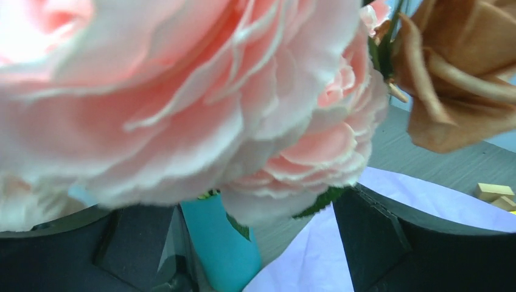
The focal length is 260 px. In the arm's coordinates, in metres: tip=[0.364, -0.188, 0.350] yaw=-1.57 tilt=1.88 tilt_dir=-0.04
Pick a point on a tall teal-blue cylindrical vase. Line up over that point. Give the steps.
Tall teal-blue cylindrical vase: at (228, 253)
Spot straight below the gripper: below the image
Gap right in the image ≈ -0.068 m
Gap up in the image ≈ 0.119 m
Image right, in the arm's axes = (cos(yaw), sin(yaw)) = (cos(-1.57), sin(-1.57)) = (0.001, -1.000)
Image up, in the arm's axes = (-sin(yaw), cos(yaw)) = (1.000, 0.001)
Move = gap right × image right + gap up × image up = -0.068 × (0.001, -1.000) + 0.119 × (1.000, 0.001) = (0.119, 0.068) m
Goal = tip + move = (0.364, -0.188) + (0.119, 0.068) = (0.483, -0.120) m
Length of the move = √(0.119² + 0.068²) = 0.137 m
Lined up to begin with (within 0.02 m)? 0.137 ≥ 0.02, so no
